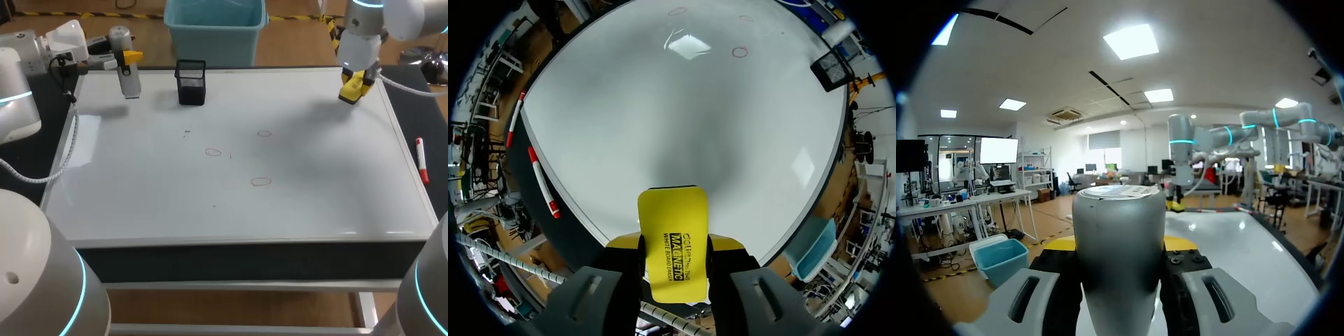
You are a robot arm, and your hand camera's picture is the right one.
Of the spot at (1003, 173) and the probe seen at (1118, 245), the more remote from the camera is the spot at (1003, 173).
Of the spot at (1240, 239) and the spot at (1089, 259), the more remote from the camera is the spot at (1240, 239).
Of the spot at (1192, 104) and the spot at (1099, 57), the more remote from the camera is the spot at (1192, 104).
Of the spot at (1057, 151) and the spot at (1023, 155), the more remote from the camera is the spot at (1057, 151).
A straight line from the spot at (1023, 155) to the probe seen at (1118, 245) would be four hundred forty-eight centimetres long.
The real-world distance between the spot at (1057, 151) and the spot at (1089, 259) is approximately five hundred sixty-one centimetres.
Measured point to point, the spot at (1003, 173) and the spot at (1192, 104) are four hundred forty centimetres apart.
